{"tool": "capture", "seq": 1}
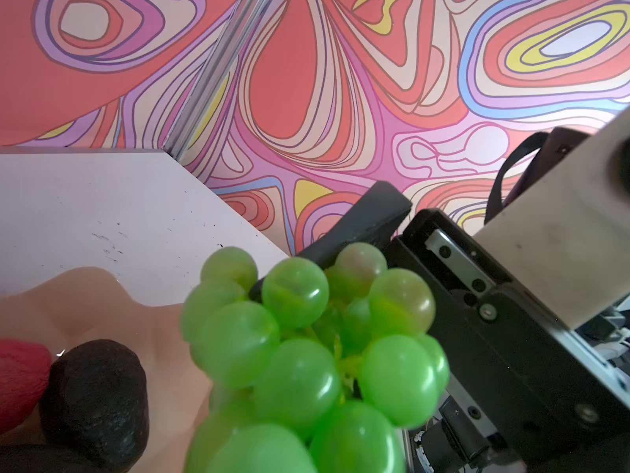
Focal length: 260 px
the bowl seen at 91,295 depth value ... 25.1 cm
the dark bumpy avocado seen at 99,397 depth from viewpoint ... 19.9 cm
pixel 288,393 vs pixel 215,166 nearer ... pixel 288,393
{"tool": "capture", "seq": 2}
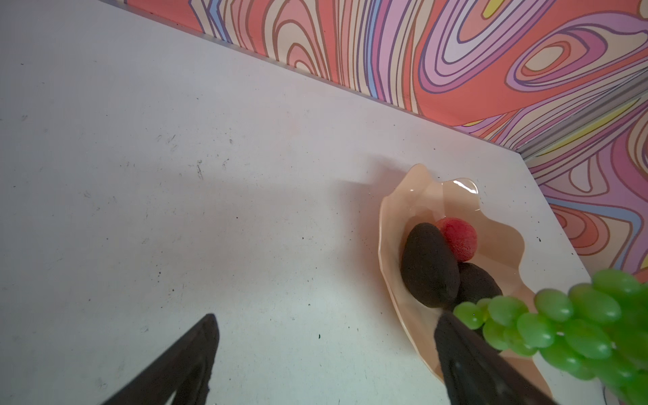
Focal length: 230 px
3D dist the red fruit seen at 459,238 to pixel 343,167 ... 17.4 cm
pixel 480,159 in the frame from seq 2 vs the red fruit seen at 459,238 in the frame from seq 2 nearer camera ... the red fruit seen at 459,238 in the frame from seq 2
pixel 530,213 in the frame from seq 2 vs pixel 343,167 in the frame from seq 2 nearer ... pixel 343,167 in the frame from seq 2
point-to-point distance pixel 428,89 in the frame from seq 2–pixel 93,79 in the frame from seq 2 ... 53.9 cm
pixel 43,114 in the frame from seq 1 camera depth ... 42.3 cm
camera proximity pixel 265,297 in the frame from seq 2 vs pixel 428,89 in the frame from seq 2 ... pixel 265,297 in the frame from seq 2
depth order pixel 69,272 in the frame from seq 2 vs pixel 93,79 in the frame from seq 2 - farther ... pixel 93,79 in the frame from seq 2
